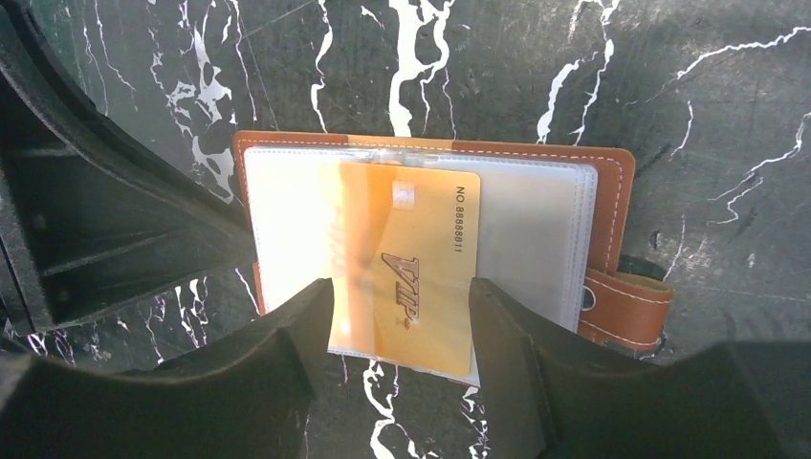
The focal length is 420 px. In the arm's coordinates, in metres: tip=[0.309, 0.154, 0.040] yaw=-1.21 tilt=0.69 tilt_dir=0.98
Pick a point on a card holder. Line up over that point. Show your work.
Card holder: at (624, 313)
Where the gripper would land: (400, 268)
Error right in the picture ~ 0.078 m
Error up in the picture ~ -0.002 m
Picture right, in the arm's axes = (cos(yaw), sin(yaw)) = (cos(-1.21), sin(-1.21)) = (0.353, -0.936)
Picture up, in the arm's axes = (-sin(yaw), cos(yaw)) = (0.936, 0.353)
Move = error right * picture right + error up * picture up = 0.078 * (0.353, -0.936) + (-0.002) * (0.936, 0.353) = (0.026, -0.074) m
Target = tip + move = (0.309, 0.154) + (0.026, -0.074) = (0.335, 0.080) m
Distance to move = sqrt(0.026**2 + (-0.074)**2) = 0.078 m
Lined up before moving (within 0.02 m)? 0.078 >= 0.02, so no
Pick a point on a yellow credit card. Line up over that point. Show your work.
Yellow credit card: at (409, 206)
Where the gripper would land: (400, 268)
Error right in the picture ~ 0.004 m
Error up in the picture ~ 0.025 m
Picture right, in the arm's axes = (cos(yaw), sin(yaw)) = (cos(-1.21), sin(-1.21)) = (0.353, -0.936)
Picture up, in the arm's axes = (-sin(yaw), cos(yaw)) = (0.936, 0.353)
Move = error right * picture right + error up * picture up = 0.004 * (0.353, -0.936) + 0.025 * (0.936, 0.353) = (0.025, 0.005) m
Target = tip + move = (0.309, 0.154) + (0.025, 0.005) = (0.334, 0.159) m
Distance to move = sqrt(0.025**2 + 0.005**2) = 0.025 m
Lined up before moving (within 0.02 m)? 0.025 >= 0.02, so no
